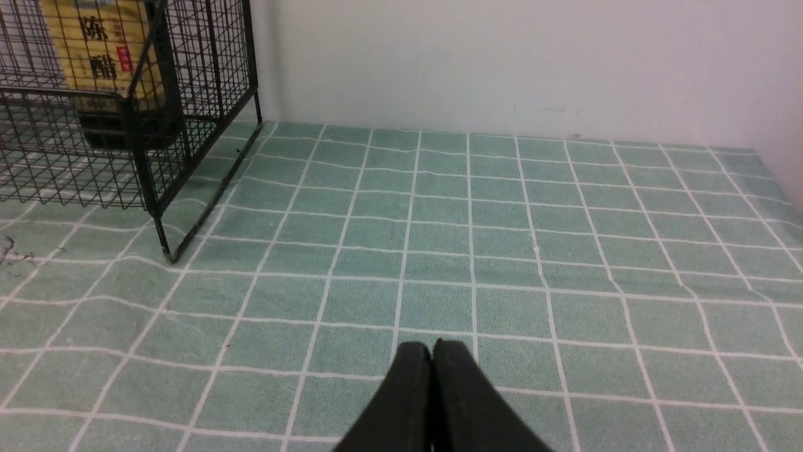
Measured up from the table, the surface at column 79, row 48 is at 117 mm.
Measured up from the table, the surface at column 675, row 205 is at 0 mm.
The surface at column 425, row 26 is 103 mm above the table.
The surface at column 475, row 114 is 21 mm above the table.
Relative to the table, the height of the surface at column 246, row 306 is 0 mm.
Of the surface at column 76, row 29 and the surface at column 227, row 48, the surface at column 227, row 48 is lower.
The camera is 242 mm above the table.
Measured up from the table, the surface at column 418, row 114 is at 17 mm.
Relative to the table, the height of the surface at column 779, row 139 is 15 mm.
